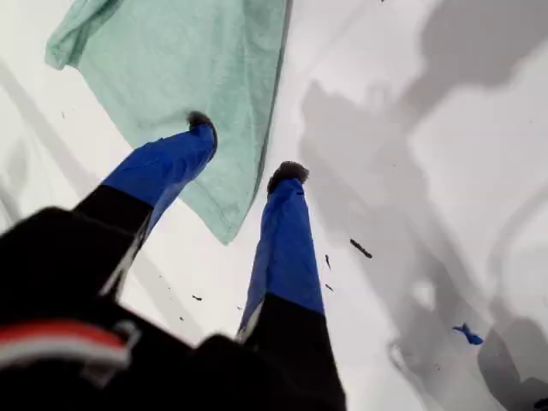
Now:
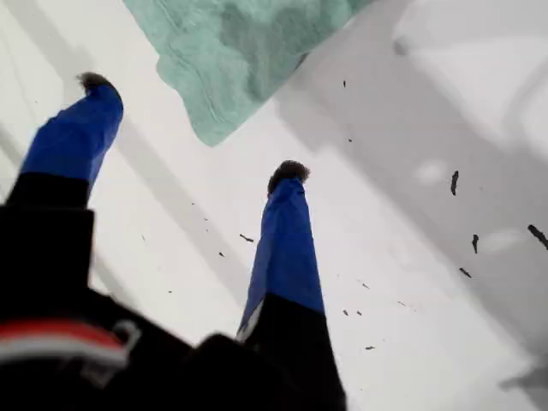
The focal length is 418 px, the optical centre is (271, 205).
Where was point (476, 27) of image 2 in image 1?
[291, 101]
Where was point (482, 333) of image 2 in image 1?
[355, 328]
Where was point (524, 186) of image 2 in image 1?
[343, 195]
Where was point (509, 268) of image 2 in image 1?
[354, 262]
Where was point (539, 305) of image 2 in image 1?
[381, 290]
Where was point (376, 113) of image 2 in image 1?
[253, 162]
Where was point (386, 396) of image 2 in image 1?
out of view
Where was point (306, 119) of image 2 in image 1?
[216, 175]
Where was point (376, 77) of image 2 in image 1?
[249, 139]
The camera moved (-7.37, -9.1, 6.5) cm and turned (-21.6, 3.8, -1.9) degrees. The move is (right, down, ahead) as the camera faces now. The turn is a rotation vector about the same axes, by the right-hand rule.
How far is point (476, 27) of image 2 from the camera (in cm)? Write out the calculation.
Match in image 1: (291, 101)
Lens distortion: small
Corrected for the turn = (291, 101) rotated by (21.6, -3.8, 1.9) degrees = (271, -93)
Shift in x = 271 - 476 = -205 px
Pixels from centre = 271 - 271 = 0 px
Depth = (focal length · move right - pixels from centre · move ahead) / shift = (418 · (-7.37) - 0 · 6.5) / (-205) = (-3080.66 - 0) / (-205) = -3080.66 / (-205) = 15.0 cm
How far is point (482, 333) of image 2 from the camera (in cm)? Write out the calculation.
Match in image 1: (355, 328)
Lens distortion: small
Corrected for the turn = (355, 328) rotated by (21.6, -3.8, 1.9) degrees = (322, 169)
Shift in y = 169 - 333 = -164 px
Pixels from centre = 169 - 205 = -36 px
Depth = (focal length · move down - pixels from centre · move ahead) / shift = (418 · (-9.1) - (-36) · 6.5) / (-164) = (-3803.8 - (-234)) / (-164) = -3569.8 / (-164) = 21.8 cm
